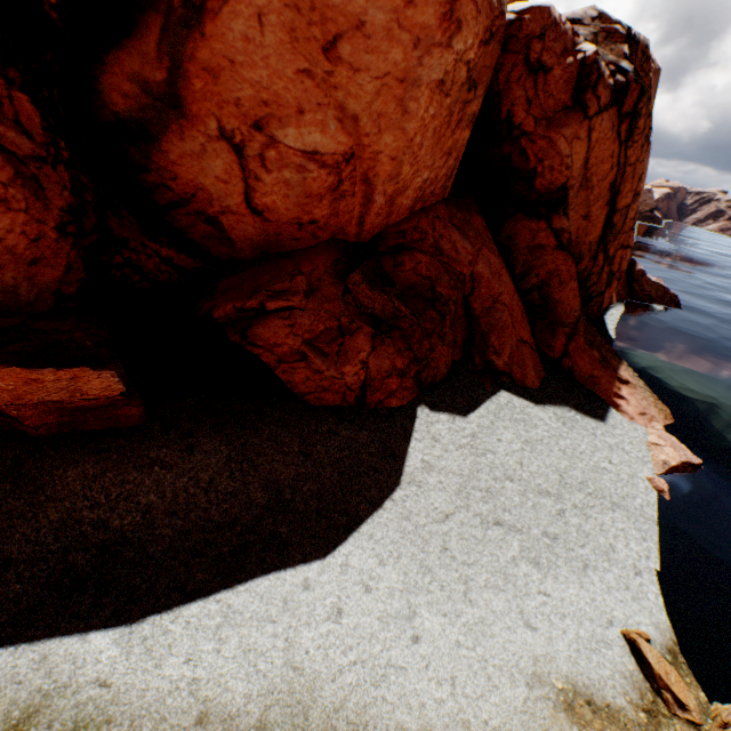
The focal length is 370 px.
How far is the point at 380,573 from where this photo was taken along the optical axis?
24.8 ft

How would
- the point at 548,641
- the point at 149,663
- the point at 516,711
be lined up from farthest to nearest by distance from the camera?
the point at 548,641
the point at 516,711
the point at 149,663

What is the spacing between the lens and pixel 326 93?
1098cm

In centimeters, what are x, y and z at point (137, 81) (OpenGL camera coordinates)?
(-663, 826, -1063)

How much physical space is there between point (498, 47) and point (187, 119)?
1063cm

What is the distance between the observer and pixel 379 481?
30.0ft

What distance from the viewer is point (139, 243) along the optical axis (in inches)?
456

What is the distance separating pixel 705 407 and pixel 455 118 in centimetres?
1860

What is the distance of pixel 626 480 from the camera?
12.6 metres

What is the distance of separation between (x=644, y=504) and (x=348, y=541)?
1043 cm

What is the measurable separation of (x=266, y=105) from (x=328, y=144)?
205 cm

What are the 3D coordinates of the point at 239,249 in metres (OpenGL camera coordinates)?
(-4.54, 4.17, -13.15)

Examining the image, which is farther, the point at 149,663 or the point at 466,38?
the point at 466,38

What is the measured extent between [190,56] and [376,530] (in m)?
13.7

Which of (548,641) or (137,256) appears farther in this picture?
(137,256)

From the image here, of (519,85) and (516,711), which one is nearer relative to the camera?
(516,711)

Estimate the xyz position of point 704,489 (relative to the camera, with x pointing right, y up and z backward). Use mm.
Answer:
(12342, -4516, -13320)

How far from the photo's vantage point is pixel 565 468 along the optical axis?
11602mm

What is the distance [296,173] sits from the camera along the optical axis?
11805 mm

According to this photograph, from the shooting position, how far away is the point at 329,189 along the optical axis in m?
12.2

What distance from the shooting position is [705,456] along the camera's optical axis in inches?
591

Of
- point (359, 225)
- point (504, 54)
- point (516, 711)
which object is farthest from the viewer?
point (504, 54)

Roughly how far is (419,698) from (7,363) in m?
8.79
